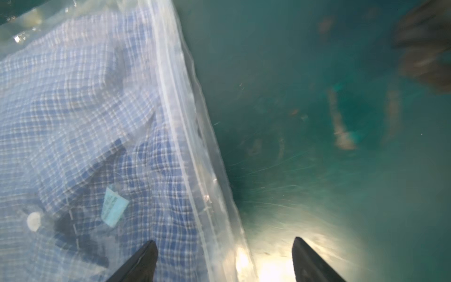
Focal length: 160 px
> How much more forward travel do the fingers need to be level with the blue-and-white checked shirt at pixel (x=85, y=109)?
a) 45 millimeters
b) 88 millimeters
b
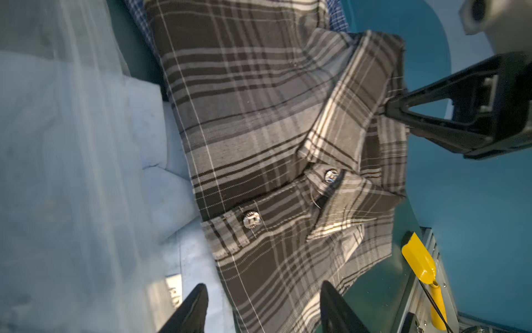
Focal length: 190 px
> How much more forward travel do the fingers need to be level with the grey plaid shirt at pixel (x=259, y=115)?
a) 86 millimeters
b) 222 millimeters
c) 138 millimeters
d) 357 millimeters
a
